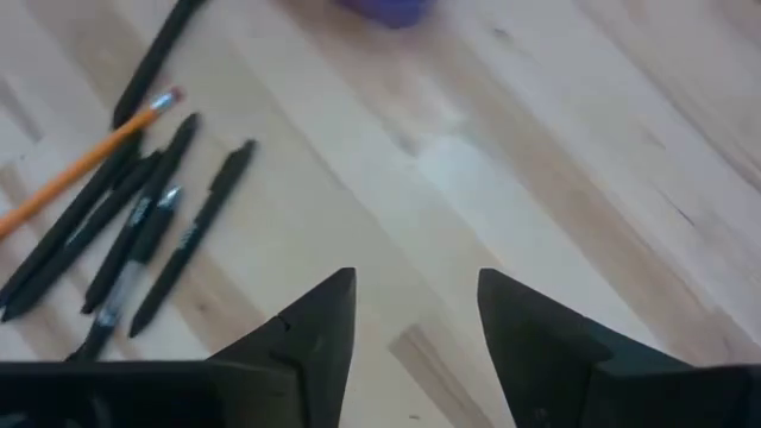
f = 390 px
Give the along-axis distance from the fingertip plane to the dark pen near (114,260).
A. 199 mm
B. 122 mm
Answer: B. 122 mm
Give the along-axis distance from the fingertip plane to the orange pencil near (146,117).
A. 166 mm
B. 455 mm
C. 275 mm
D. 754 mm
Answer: A. 166 mm
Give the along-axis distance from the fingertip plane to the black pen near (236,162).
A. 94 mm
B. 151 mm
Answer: B. 151 mm
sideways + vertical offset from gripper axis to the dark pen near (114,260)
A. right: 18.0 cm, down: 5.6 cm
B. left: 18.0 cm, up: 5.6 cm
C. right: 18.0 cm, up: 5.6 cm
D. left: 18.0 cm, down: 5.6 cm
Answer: D. left: 18.0 cm, down: 5.6 cm
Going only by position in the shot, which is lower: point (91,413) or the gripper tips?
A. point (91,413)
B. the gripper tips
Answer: A. point (91,413)
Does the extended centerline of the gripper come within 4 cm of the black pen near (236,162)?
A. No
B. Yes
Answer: A. No
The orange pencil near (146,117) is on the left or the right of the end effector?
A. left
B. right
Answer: A. left
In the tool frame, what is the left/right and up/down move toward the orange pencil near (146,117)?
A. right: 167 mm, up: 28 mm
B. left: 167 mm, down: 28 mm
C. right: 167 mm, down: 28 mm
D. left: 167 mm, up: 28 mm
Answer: D. left: 167 mm, up: 28 mm
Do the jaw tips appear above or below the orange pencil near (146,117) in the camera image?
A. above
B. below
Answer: B. below
